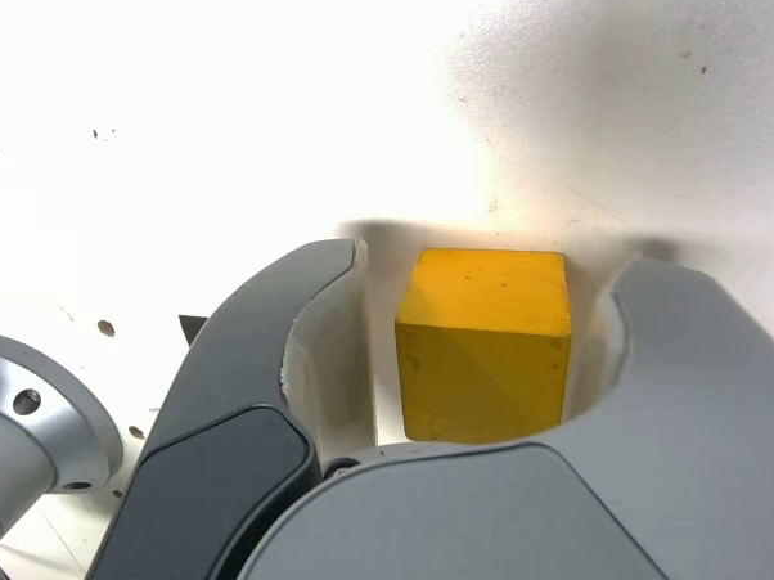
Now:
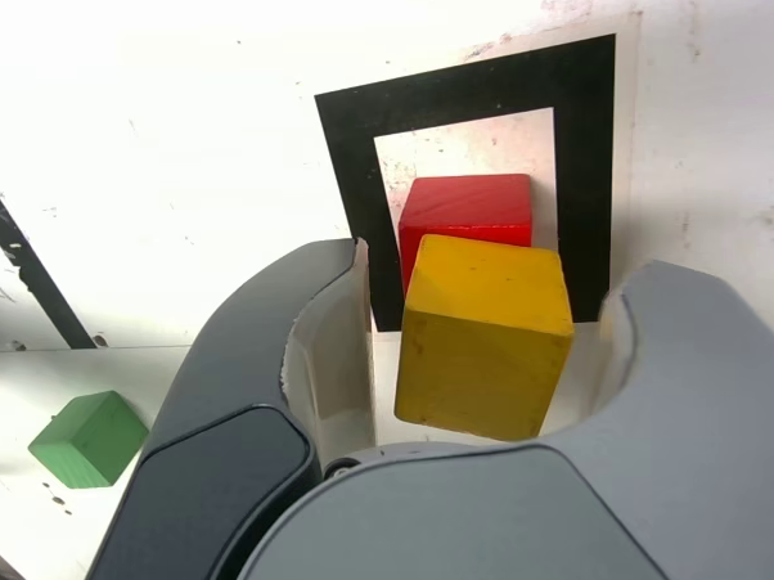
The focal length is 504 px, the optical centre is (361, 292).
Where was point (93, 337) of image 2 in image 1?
hidden
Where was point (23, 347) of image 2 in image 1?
hidden
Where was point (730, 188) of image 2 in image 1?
out of view
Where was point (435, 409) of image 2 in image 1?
moved
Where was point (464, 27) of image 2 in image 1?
out of view
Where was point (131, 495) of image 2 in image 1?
on the gripper
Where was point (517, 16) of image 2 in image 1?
out of view
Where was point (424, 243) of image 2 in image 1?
moved
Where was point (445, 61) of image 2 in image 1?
out of view
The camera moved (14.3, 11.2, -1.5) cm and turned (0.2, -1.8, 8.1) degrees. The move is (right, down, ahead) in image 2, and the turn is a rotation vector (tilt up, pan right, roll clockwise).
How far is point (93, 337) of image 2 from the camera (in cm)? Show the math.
Same point in image 1: hidden, so can't triangulate
Depth by eye ≈ 28.3 cm
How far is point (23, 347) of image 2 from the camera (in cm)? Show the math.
Same point in image 1: hidden, so can't triangulate
Depth by eye ≈ 30.5 cm
